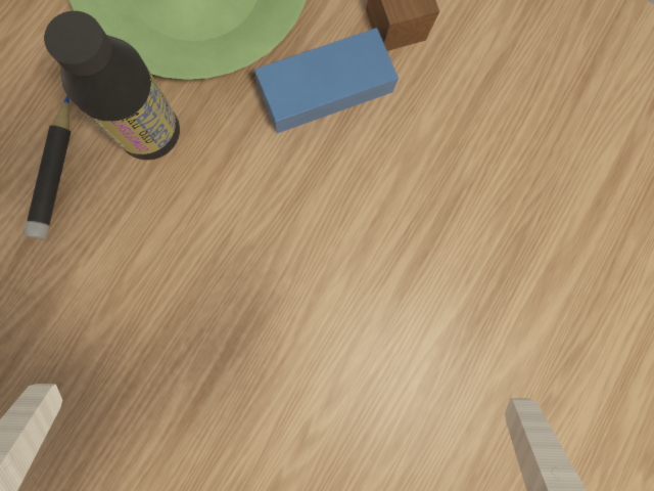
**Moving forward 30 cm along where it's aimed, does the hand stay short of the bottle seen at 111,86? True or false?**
False.

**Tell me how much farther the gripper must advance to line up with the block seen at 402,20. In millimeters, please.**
The approach-axis offset between the TCP and the block seen at 402,20 is 327 mm.

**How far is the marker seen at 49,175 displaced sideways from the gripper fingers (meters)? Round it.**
The left/right gap between the gripper fingers and the marker seen at 49,175 measures 0.20 m to the left.

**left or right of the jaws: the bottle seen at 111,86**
To grasp the bottle seen at 111,86, the jaws have to slide left.

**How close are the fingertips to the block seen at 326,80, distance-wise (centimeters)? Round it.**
The gap from the gripper tips to the block seen at 326,80 is around 31 cm.

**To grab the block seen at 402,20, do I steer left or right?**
With the gripper as reference, the block seen at 402,20 sits to the right.

